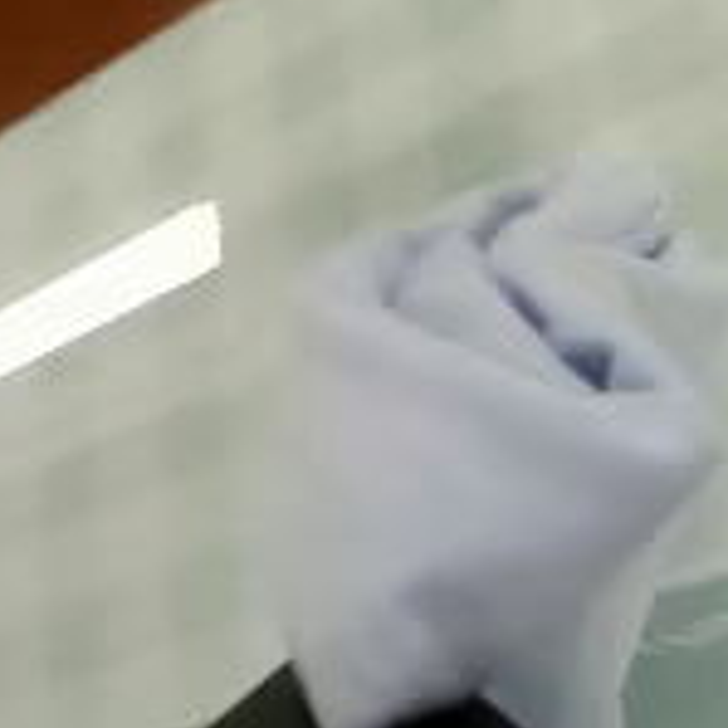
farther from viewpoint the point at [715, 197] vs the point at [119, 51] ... the point at [119, 51]
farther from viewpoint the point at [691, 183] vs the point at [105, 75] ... the point at [105, 75]
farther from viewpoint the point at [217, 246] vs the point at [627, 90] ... the point at [217, 246]
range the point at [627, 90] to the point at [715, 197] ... 6.1 cm
